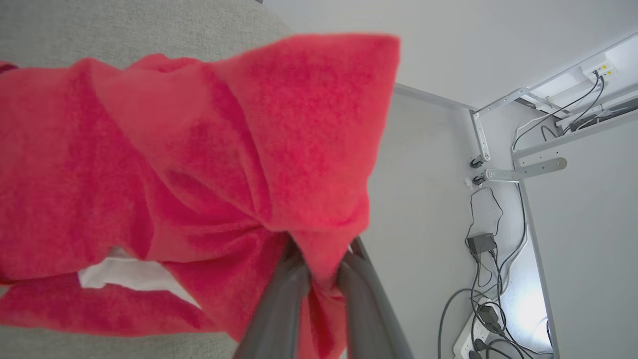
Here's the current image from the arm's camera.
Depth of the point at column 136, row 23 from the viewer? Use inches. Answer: roughly 8.9in
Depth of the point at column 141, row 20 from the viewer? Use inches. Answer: roughly 9.0in
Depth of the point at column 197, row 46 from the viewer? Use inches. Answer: roughly 9.9in
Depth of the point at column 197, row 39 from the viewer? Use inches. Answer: roughly 10.0in
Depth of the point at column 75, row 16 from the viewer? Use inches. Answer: roughly 7.8in
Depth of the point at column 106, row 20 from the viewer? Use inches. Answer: roughly 8.3in
